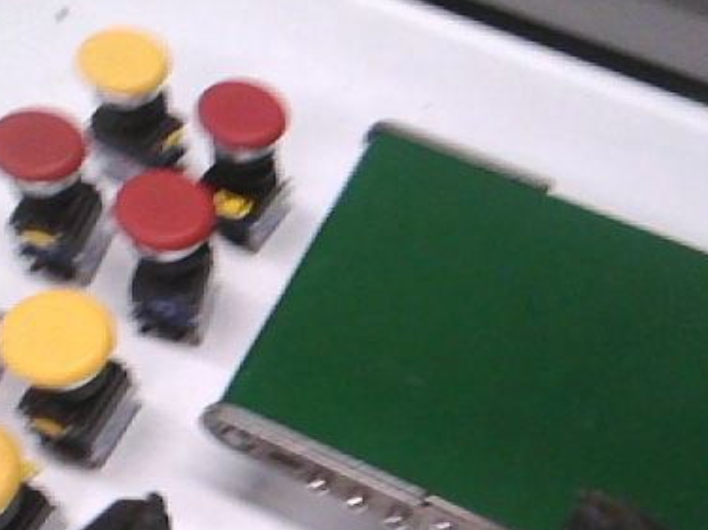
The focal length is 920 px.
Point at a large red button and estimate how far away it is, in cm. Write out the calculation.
Pixel: (165, 208)
Edges: (118, 218), (211, 203)
Apparent size = √((211 − 118)² + (218 − 203)²) = 94 px
Physical size ≈ 3.5 cm
Distance = focal length × physical size ÷ apparent size = 920 × 3.5 ÷ 94 = 34.3 cm
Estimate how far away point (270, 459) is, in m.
0.322
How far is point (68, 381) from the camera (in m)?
0.310
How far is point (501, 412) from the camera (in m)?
0.326
